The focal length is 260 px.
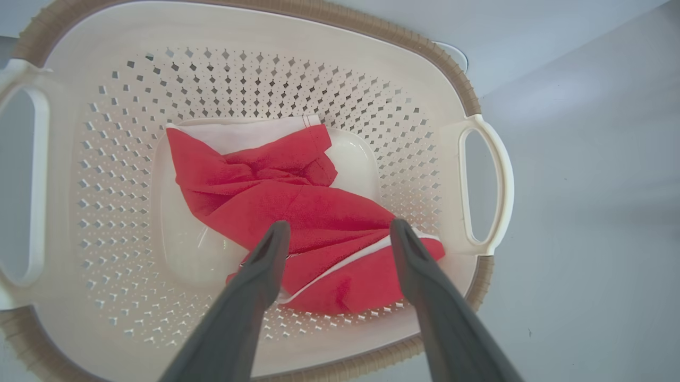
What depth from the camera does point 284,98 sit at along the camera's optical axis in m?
0.231

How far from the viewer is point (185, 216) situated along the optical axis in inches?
10.39

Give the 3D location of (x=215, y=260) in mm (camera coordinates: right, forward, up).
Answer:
(-130, 268, -80)

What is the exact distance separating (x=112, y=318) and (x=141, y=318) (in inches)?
0.93

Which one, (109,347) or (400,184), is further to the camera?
(400,184)

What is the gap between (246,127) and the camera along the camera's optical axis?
250 millimetres

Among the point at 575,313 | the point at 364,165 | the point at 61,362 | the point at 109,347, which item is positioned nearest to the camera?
the point at 61,362

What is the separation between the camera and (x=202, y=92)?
0.690 feet

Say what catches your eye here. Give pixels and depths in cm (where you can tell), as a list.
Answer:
- small cream-white perforated plastic basket (239, 68): 19.7 cm
- bright red fabric garment (297, 212)

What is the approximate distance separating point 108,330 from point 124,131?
14.9cm

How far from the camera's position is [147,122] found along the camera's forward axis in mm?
214

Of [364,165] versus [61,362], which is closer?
[61,362]

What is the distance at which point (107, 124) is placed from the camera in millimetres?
184

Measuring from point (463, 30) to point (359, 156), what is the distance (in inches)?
6.20

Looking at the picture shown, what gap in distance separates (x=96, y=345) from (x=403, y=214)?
0.257 metres

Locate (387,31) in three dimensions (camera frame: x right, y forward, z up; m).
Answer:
(0.033, 0.173, 0.105)

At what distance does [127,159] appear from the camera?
0.701 feet

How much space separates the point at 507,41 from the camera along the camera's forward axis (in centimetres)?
18.5
